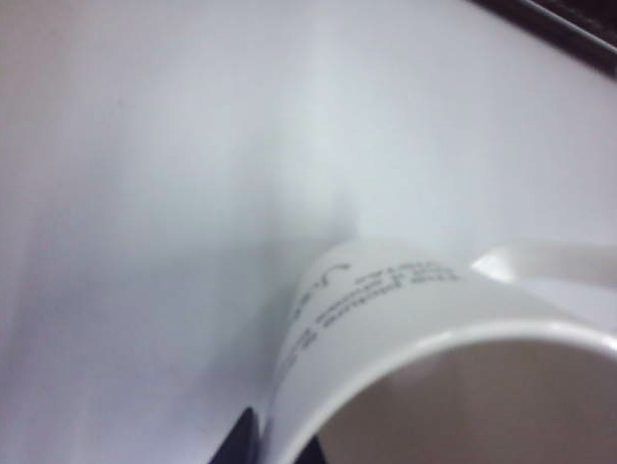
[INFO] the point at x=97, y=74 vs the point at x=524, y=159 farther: the point at x=524, y=159
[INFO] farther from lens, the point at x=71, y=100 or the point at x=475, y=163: the point at x=475, y=163
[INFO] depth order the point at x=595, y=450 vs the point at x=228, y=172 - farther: the point at x=228, y=172
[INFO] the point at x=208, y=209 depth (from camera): 19.1 centimetres
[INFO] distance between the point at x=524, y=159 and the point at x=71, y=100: 26.3 centimetres
